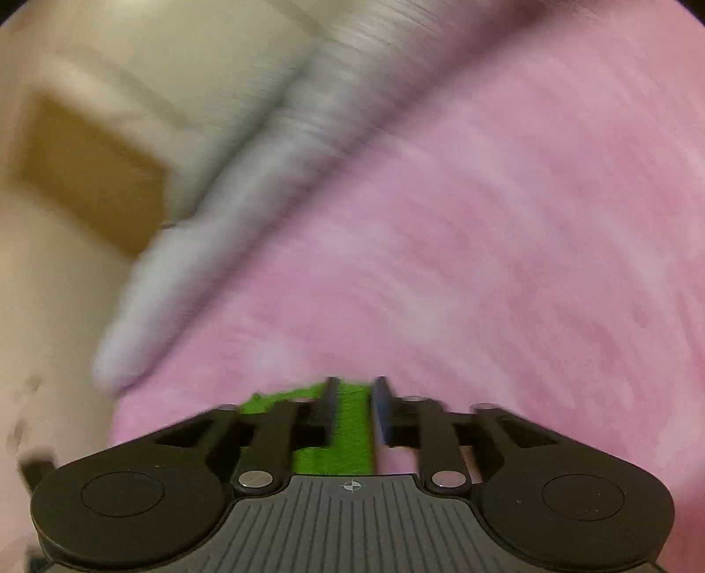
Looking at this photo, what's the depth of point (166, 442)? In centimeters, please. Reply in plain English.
The z-distance from the camera to point (166, 442) is 7 cm.
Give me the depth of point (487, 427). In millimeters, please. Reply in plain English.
Along the camera's viewing axis, point (487, 427) is 73 mm out.
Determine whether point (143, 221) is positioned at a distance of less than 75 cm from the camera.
Nope.
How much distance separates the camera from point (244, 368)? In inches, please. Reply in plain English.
Looking through the camera, point (244, 368) is about 12 in away.
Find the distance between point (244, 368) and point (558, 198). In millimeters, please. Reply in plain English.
Taking depth into account, point (244, 368) and point (558, 198) are 292 mm apart.
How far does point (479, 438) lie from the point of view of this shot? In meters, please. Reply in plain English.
Point (479, 438) is at a depth of 0.07 m.
